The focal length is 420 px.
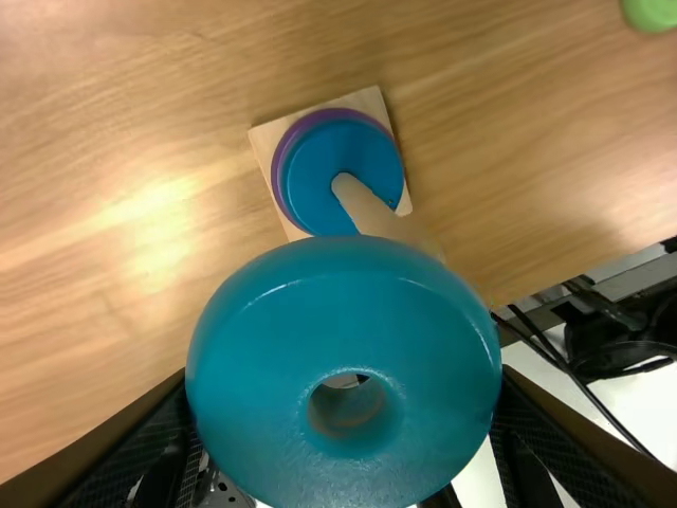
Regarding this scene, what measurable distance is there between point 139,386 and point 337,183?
22.1cm

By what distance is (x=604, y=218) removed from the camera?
32.4 centimetres

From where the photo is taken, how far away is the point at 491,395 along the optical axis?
0.077 m

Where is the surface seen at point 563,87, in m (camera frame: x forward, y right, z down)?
(0.282, 0.152, -0.114)

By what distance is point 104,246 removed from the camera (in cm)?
27.0

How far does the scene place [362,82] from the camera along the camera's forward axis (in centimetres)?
26.1

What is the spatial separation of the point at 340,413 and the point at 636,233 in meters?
0.346

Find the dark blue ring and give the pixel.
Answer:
(323, 175)

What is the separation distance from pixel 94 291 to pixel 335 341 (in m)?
0.267

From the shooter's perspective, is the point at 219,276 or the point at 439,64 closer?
the point at 439,64

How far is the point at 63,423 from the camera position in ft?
1.013

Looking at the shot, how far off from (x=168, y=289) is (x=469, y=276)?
222 millimetres

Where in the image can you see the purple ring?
(278, 175)

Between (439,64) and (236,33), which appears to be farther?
(439,64)

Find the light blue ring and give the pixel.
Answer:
(349, 286)

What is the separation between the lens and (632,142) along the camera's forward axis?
305 mm

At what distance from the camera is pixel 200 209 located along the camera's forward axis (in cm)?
27.1

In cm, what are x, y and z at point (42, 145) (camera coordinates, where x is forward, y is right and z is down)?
(24.4, -17.8, -6.4)

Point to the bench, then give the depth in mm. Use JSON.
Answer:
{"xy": [116, 286], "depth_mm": 280}

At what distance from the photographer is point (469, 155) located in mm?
289

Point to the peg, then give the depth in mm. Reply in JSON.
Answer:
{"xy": [364, 205], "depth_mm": 176}

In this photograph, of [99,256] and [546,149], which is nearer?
[99,256]
